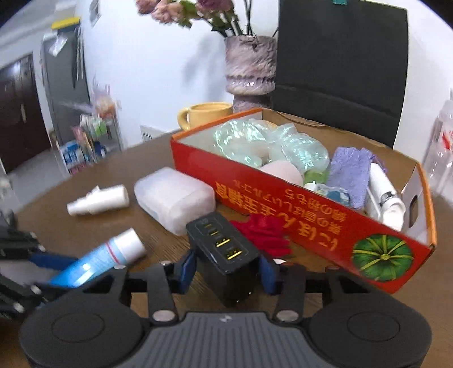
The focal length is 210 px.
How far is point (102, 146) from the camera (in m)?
1.595
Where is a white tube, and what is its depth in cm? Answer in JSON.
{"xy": [382, 190], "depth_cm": 19.8}
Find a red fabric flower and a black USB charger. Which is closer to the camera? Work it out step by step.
Red fabric flower: at (263, 233), depth ≈ 17.9 cm
Black USB charger: at (224, 249), depth ≈ 14.1 cm
Comparison: 14.1 < 17.9
Closer: black USB charger
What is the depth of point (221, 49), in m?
0.525
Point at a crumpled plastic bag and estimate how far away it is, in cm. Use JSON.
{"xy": [266, 144], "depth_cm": 25.1}
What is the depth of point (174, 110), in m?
0.838
